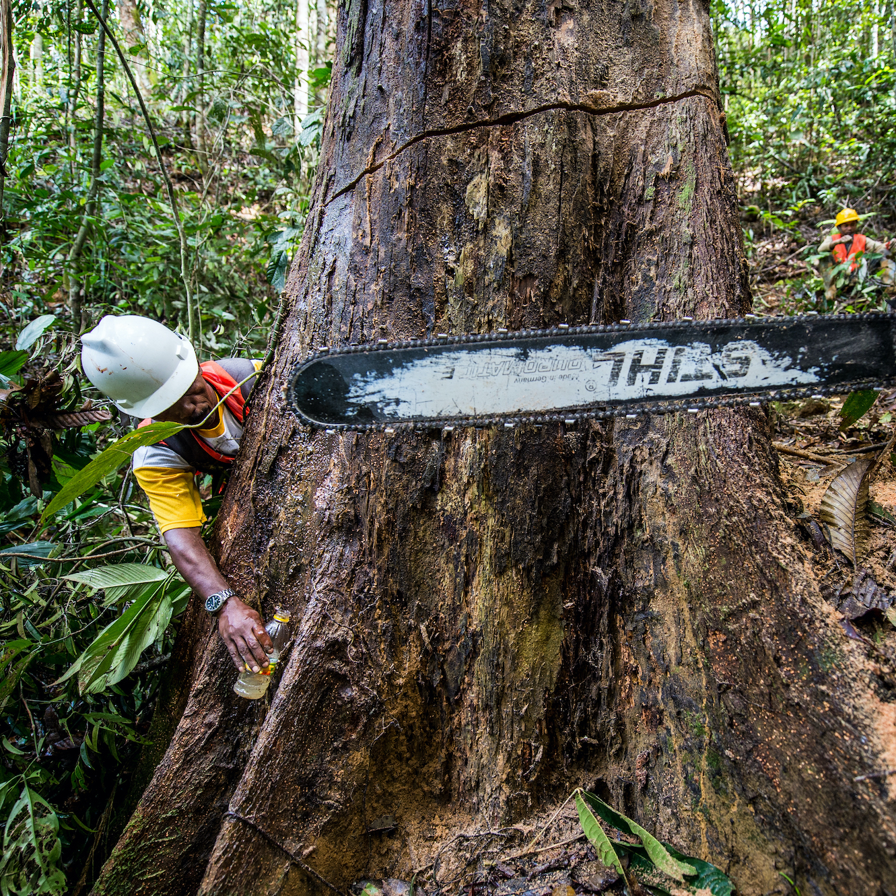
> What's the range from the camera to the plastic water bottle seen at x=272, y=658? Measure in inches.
Roughly 45.7 inches.
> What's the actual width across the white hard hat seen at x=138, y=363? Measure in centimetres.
My estimate is 21.8 centimetres.
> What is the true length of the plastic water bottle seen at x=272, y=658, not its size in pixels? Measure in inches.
My estimate is 6.2 inches.
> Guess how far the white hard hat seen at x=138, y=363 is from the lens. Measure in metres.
It's 1.313 metres away.
